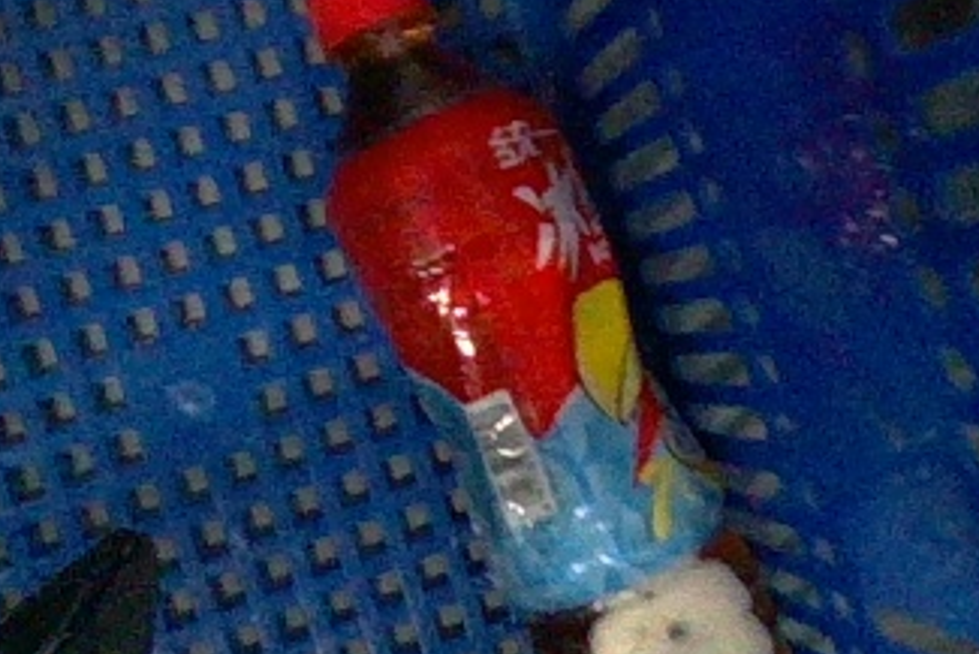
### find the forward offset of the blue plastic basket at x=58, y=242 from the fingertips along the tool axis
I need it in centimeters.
22.2

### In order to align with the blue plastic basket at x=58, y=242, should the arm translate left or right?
left

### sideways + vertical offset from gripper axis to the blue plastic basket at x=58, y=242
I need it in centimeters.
14.2 left, 8.1 down

